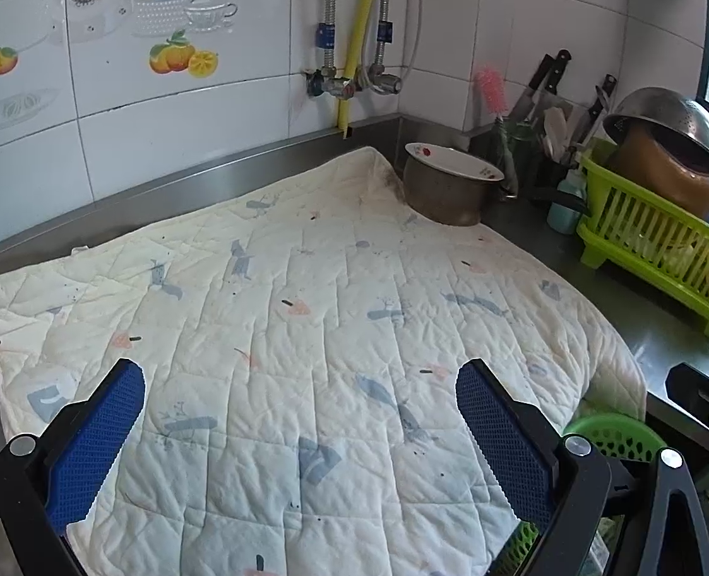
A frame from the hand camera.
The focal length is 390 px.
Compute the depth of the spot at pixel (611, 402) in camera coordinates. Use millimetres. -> Approximately 435 millimetres
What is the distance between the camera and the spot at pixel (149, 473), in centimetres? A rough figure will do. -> Approximately 27 centimetres
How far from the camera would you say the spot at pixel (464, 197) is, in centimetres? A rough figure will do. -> Approximately 61 centimetres
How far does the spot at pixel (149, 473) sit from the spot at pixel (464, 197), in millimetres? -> Approximately 578 millimetres
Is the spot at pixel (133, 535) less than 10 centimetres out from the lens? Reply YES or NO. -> NO
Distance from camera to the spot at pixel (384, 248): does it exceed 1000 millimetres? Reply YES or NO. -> NO
